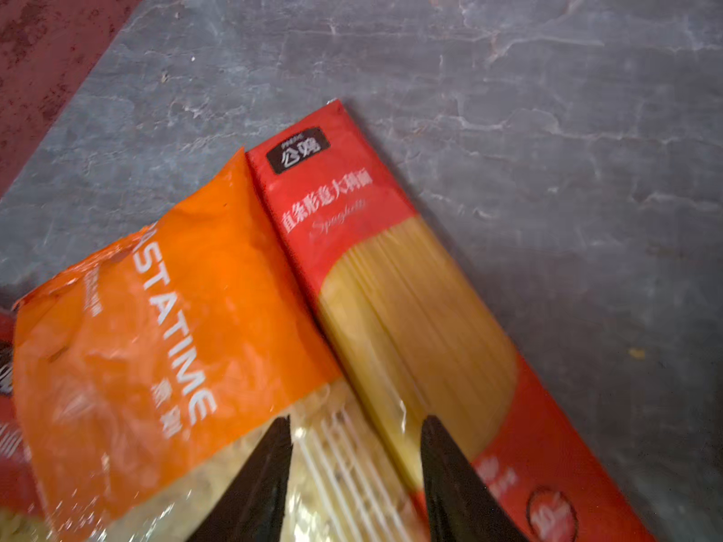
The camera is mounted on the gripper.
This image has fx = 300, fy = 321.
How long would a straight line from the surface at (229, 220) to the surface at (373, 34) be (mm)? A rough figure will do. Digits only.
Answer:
196
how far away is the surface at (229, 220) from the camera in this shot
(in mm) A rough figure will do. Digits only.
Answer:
179
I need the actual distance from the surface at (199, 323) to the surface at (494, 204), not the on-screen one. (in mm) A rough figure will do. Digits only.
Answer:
186
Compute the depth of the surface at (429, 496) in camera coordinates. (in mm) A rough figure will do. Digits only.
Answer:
89
